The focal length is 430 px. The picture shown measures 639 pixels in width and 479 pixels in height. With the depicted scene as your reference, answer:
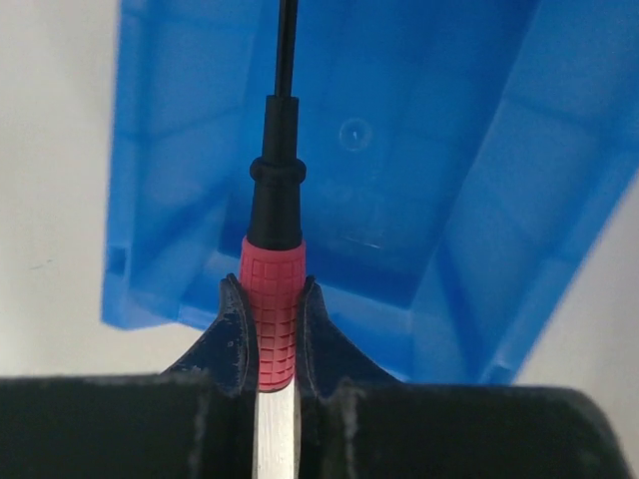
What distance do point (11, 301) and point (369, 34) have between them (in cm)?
32.2

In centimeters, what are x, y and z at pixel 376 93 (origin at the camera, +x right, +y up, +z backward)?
(2.9, 7.5, -22.5)

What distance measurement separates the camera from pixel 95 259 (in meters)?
0.291

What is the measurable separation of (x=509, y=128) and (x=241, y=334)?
0.164 metres

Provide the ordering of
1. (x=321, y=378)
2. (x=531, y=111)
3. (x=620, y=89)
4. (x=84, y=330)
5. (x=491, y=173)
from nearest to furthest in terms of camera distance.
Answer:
(x=321, y=378)
(x=620, y=89)
(x=531, y=111)
(x=491, y=173)
(x=84, y=330)

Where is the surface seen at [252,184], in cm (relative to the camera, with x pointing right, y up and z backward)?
(-4.0, 3.2, -25.1)

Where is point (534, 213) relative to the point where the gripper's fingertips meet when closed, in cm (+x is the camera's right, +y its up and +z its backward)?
(9.0, 2.6, -1.0)

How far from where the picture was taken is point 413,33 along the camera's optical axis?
0.211m

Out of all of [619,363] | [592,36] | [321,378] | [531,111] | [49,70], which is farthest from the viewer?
[619,363]

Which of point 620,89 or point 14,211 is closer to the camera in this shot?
point 620,89

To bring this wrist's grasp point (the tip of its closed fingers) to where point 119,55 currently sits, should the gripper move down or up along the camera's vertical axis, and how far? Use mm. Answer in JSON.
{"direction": "up", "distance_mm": 76}

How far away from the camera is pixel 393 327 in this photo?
0.837 feet

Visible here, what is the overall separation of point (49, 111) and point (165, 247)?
0.451 feet

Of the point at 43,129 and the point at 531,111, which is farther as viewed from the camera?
the point at 43,129

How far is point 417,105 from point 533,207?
0.090 metres

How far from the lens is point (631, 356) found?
0.273 meters

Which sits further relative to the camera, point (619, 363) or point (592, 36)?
point (619, 363)

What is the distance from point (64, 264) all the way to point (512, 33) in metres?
0.310

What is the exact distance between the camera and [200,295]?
233mm

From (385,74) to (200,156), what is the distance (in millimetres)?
102

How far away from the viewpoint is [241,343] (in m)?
0.089

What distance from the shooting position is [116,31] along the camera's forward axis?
0.227m

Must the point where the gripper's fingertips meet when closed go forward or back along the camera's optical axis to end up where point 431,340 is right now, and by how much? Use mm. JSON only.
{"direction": "forward", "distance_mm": 71}

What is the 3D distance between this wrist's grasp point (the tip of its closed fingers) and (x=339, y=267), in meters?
0.119

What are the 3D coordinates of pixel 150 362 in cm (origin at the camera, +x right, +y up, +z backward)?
(-13.1, -9.6, -32.3)

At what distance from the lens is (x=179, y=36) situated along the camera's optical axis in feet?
0.506

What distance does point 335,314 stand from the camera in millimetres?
252
